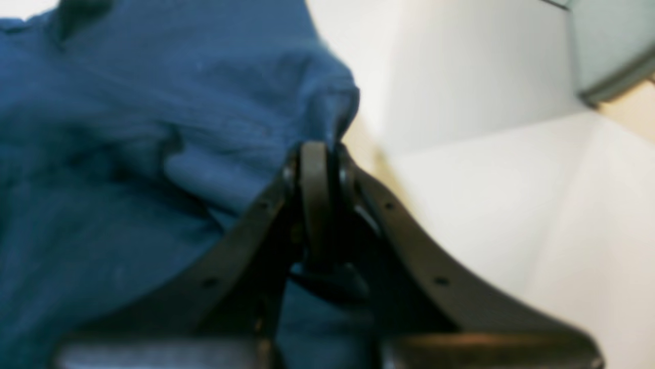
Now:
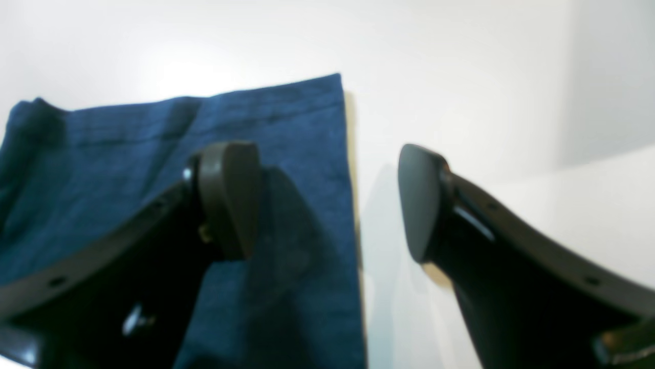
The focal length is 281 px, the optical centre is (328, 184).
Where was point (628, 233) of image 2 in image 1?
[422, 204]
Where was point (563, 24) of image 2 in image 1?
[387, 76]
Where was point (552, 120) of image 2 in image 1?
[378, 135]
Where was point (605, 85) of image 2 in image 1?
[411, 114]
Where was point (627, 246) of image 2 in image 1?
[421, 212]
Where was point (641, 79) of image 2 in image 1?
[433, 112]
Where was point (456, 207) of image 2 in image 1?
on the gripper
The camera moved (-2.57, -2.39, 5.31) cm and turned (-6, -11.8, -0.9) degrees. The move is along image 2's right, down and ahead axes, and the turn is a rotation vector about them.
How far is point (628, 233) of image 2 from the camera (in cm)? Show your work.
Match in image 1: (422, 204)
Lens distortion: small
Corrected for the turn = (422, 204) rotated by (6, 11.8, 0.9) degrees = (492, 177)
Shift in x = 492 - 628 = -136 px
Pixels from centre = 492 - 328 = 164 px
Depth = (focal length · move right - pixels from centre · move ahead) / shift = (281 · (-2.57) - 164 · 5.31) / (-136) = (-722.17 - 870.84) / (-136) = -1593.01 / (-136) = 11.7 cm
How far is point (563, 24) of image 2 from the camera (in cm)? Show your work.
Match in image 1: (387, 76)
Lens distortion: small
Corrected for the turn = (387, 76) rotated by (6, 11.8, 0.9) degrees = (458, 33)
Shift in x = 458 - 563 = -105 px
Pixels from centre = 458 - 328 = 130 px
Depth = (focal length · move right - pixels from centre · move ahead) / shift = (281 · (-2.57) - 130 · 5.31) / (-105) = (-722.17 - 690.3) / (-105) = -1412.47 / (-105) = 13.5 cm
